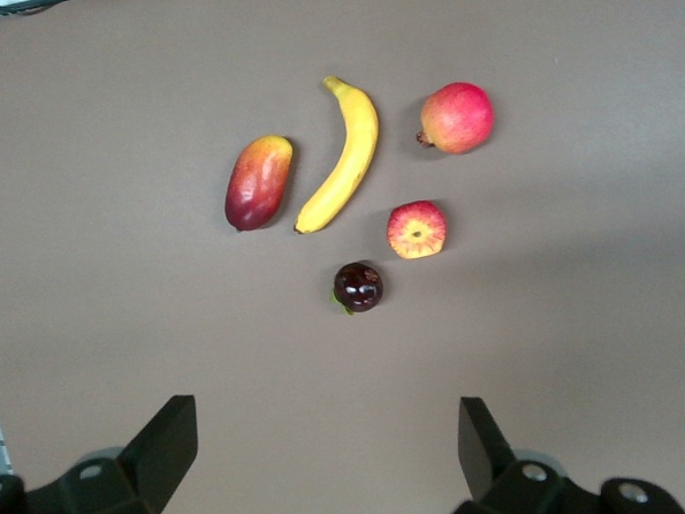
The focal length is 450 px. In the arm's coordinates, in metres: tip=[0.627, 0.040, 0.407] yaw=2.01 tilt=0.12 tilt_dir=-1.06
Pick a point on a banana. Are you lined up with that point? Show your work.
Banana: at (343, 155)
Where the gripper would land: (386, 268)
Offset right in the picture ≈ -0.046 m
Offset up in the picture ≈ 0.140 m
Picture right, in the arm's axes = (cos(yaw), sin(yaw)) = (cos(2.01), sin(2.01)) = (-0.425, 0.905)
Picture up, in the arm's axes = (-sin(yaw), cos(yaw)) = (-0.905, -0.425)
Move = offset right × picture right + offset up × picture up = -0.046 × (-0.425, 0.905) + 0.140 × (-0.905, -0.425) = (-0.107, -0.101) m
New position = tip + move = (0.627, 0.040) + (-0.107, -0.101) = (0.520, -0.061) m
Distance to move = √((-0.107)² + (-0.101)²) = 0.147 m
Lined up (within 0.02 m)? 0.147 ≥ 0.02, so no
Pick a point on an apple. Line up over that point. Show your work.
Apple: at (417, 229)
Where the gripper would land: (386, 268)
Offset right in the picture ≈ 0.038 m
Offset up in the picture ≈ 0.052 m
Picture right, in the arm's axes = (cos(yaw), sin(yaw)) = (cos(2.01), sin(2.01)) = (-0.425, 0.905)
Picture up, in the arm's axes = (-sin(yaw), cos(yaw)) = (-0.905, -0.425)
Move = offset right × picture right + offset up × picture up = 0.038 × (-0.425, 0.905) + 0.052 × (-0.905, -0.425) = (-0.063, 0.012) m
New position = tip + move = (0.627, 0.040) + (-0.063, 0.012) = (0.564, 0.052) m
Distance to move = √((-0.063)² + 0.012²) = 0.064 m
Lined up to begin with (within 0.02 m)? 0.064 ≥ 0.02, so no
